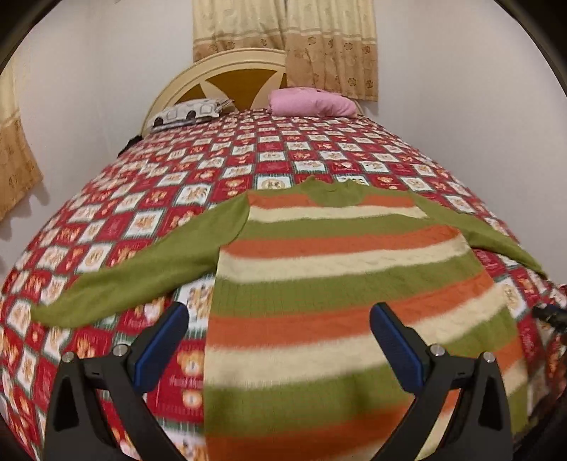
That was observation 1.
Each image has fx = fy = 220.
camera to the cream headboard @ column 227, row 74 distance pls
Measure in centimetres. 131.7 cm
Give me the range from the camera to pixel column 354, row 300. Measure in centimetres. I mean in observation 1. 23.4 cm
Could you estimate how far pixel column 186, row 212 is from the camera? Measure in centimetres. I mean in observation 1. 41.8 cm
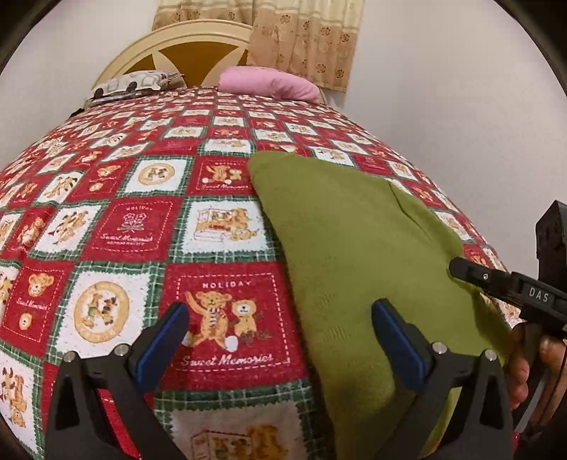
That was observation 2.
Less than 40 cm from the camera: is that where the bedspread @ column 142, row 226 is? yes
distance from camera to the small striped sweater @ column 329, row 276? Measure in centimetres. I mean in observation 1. 26.3 cm
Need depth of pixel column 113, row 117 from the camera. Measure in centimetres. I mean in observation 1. 139.6 cm
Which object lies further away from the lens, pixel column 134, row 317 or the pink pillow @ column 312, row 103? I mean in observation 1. the pink pillow @ column 312, row 103
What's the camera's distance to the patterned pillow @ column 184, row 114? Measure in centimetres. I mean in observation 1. 121.7 cm
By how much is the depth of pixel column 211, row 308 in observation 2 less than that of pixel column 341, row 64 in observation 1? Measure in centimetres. 110.3 cm
